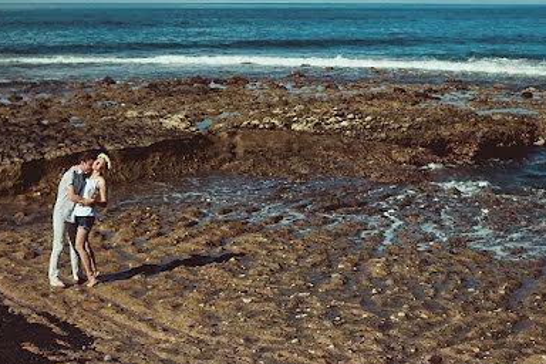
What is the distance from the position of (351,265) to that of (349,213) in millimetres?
2945

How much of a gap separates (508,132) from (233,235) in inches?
463

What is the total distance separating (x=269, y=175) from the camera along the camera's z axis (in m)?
17.3

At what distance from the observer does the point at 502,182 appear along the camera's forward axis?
16813 millimetres

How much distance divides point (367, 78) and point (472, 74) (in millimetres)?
7118

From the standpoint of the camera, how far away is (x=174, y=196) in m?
15.6

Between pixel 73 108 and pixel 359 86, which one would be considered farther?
pixel 359 86

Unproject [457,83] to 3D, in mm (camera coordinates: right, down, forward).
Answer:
(9282, -4997, 33152)

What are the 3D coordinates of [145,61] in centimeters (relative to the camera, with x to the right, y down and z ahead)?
(-903, -859, 4737)

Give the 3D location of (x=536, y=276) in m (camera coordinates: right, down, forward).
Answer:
(4.32, 1.54, 10.89)

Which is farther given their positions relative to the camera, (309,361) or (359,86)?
(359,86)

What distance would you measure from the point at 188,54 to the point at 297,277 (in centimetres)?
4434

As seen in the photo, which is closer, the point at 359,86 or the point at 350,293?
the point at 350,293

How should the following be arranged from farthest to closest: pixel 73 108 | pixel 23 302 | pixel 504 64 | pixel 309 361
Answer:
pixel 504 64
pixel 73 108
pixel 23 302
pixel 309 361

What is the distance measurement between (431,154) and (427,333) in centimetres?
1070

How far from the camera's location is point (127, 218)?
13.8 m

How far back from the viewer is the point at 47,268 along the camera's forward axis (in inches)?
443

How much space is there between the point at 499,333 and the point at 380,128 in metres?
13.2

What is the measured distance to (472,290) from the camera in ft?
33.9

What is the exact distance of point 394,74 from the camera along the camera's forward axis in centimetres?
3804

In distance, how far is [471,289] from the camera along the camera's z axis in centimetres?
1039

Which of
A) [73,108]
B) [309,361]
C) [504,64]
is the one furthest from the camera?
[504,64]

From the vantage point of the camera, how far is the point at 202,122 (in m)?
22.6
